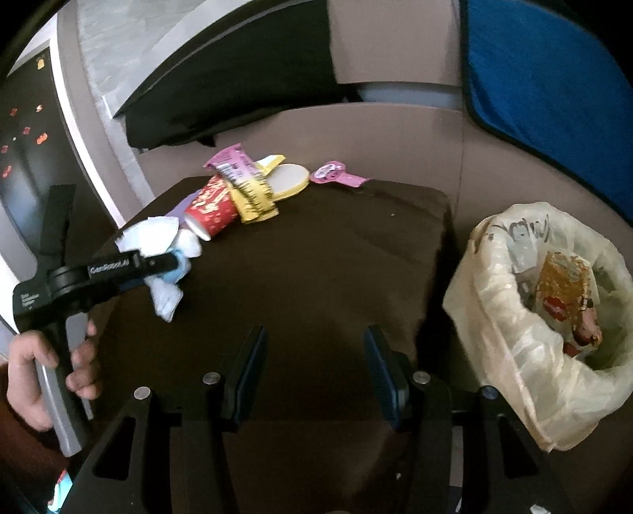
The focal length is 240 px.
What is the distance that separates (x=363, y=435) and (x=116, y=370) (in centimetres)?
23.3

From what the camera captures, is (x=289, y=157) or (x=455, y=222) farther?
(x=289, y=157)

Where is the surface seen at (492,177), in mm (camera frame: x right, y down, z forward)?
(212, -108, 220)

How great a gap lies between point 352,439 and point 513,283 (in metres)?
0.150

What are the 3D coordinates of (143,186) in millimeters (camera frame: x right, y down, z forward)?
(-621, -295, 690)

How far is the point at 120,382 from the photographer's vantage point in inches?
6.22

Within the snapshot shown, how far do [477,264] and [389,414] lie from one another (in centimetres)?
14.6

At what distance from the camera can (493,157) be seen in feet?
0.665

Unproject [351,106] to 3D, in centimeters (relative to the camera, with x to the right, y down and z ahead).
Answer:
(4.5, -20.2, 25.5)

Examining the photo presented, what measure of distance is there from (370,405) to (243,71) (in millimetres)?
408

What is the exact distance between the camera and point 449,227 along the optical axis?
0.252 metres

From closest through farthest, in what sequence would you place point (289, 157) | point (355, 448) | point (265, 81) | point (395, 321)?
point (355, 448)
point (395, 321)
point (265, 81)
point (289, 157)

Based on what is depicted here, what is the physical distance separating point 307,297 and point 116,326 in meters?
0.229

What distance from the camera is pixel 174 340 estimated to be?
0.612ft

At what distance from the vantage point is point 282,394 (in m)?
0.144

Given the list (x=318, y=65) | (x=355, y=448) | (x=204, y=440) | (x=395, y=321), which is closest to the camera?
(x=204, y=440)

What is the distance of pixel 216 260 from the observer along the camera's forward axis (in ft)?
0.827

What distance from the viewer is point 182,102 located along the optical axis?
1.089ft

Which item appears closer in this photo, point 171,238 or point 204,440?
point 204,440

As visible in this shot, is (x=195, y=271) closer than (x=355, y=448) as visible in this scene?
No

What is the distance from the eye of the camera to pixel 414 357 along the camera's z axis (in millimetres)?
147

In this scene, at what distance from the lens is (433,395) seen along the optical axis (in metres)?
0.063

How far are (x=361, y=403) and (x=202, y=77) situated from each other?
0.478 m
